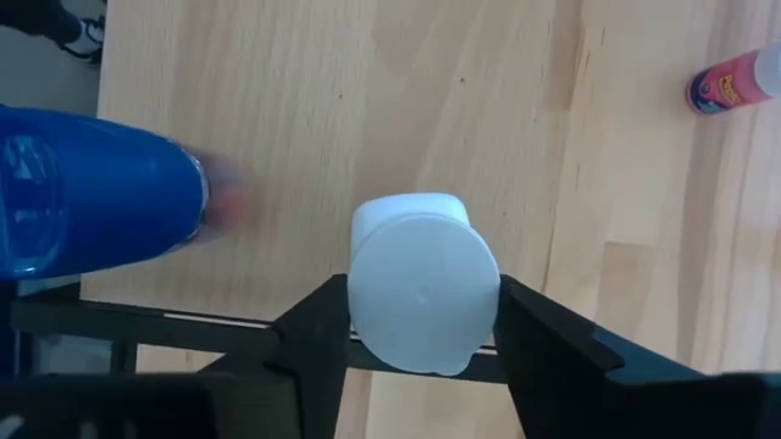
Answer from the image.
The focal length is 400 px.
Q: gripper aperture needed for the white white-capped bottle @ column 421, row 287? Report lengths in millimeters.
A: about 37 mm
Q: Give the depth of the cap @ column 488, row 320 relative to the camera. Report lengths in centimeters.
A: about 9.7 cm
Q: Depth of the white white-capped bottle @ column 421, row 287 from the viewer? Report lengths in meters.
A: about 0.095 m
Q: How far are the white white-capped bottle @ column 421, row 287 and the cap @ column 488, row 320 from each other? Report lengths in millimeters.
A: about 19 mm
